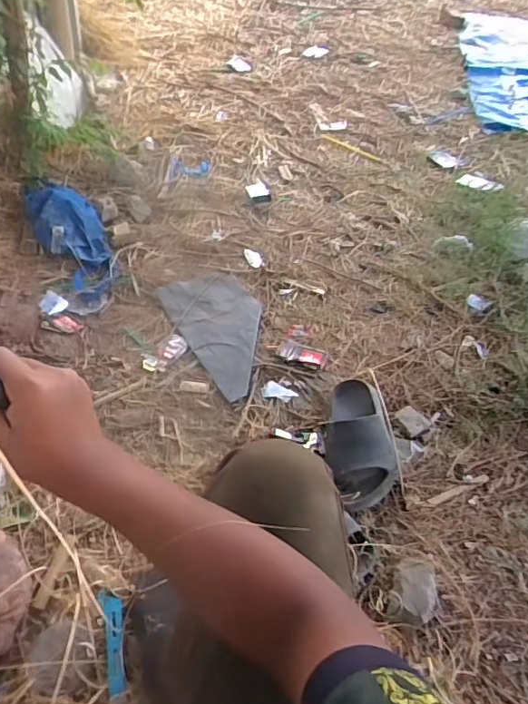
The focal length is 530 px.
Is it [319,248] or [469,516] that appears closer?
[469,516]

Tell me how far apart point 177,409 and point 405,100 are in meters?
1.49

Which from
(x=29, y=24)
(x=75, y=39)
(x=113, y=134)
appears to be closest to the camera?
(x=29, y=24)

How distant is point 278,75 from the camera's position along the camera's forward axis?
211.7 centimetres

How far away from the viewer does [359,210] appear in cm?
152.2

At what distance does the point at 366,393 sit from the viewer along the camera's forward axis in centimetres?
104.1

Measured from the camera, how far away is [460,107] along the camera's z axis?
188.9 centimetres

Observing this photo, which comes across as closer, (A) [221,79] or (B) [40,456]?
(B) [40,456]

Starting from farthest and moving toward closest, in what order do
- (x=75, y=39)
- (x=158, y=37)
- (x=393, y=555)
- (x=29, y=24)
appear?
(x=158, y=37)
(x=75, y=39)
(x=29, y=24)
(x=393, y=555)

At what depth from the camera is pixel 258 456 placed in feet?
1.63

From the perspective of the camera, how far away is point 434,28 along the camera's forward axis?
7.481 feet

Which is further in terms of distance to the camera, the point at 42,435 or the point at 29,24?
the point at 29,24

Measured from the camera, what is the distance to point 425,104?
192.2 centimetres

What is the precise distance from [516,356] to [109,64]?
5.960 feet

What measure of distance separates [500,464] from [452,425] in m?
0.11

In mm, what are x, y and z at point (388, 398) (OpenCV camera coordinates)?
(250, 95, 1089)

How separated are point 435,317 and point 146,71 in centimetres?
156.3

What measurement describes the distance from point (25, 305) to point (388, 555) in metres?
0.96

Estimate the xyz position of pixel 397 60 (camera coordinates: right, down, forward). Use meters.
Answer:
(0.517, -1.136, 2.137)

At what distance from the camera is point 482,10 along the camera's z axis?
2368 millimetres

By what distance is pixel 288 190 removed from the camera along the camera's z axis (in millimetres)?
1621

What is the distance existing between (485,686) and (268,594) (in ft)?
1.82

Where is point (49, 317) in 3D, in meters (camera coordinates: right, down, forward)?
(-0.496, -0.078, 1.214)
